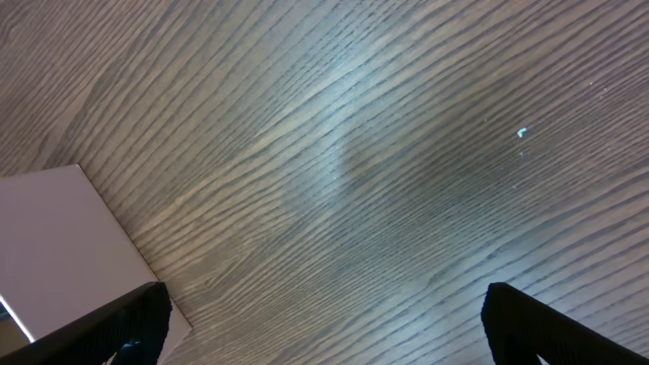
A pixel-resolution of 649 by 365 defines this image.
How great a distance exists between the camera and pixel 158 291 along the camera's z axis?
0.09 meters

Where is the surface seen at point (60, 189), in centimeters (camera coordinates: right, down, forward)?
(-21.6, 0.7, 26.9)

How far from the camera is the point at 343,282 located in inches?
10.51

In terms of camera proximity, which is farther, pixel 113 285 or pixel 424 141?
pixel 113 285

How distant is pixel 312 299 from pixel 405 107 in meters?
0.17

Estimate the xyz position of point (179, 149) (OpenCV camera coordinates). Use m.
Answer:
(-0.117, -0.026, 0.272)

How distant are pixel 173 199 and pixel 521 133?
27.3 cm

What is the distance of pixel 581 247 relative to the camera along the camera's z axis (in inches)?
8.82

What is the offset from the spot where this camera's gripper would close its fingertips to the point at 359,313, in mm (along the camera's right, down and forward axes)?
(31, 74, 175)

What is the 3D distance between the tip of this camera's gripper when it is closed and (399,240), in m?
0.17

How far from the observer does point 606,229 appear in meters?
0.22

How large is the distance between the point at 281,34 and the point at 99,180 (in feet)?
0.69

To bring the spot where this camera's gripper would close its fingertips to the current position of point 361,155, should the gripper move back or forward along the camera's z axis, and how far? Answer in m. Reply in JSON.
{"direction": "forward", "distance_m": 0.147}

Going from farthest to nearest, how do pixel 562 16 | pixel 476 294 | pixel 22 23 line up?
pixel 22 23
pixel 476 294
pixel 562 16

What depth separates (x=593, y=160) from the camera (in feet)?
0.69

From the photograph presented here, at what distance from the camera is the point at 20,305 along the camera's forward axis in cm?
20.7

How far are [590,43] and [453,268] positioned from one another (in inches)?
6.67

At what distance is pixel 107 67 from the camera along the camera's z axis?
269 mm

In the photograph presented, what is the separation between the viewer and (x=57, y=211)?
0.26 m

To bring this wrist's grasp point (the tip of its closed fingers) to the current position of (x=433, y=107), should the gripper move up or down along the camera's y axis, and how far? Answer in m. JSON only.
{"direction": "up", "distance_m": 0.085}

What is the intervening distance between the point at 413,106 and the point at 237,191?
150 mm

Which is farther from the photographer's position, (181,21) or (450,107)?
(181,21)

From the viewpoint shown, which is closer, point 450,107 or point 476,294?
point 450,107

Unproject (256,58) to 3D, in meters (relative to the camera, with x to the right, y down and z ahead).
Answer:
(-0.048, -0.091, 0.242)

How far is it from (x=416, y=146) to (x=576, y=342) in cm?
18.1

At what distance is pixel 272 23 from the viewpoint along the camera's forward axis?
0.770 ft

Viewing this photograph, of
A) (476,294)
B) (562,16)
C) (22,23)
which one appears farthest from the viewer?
(22,23)
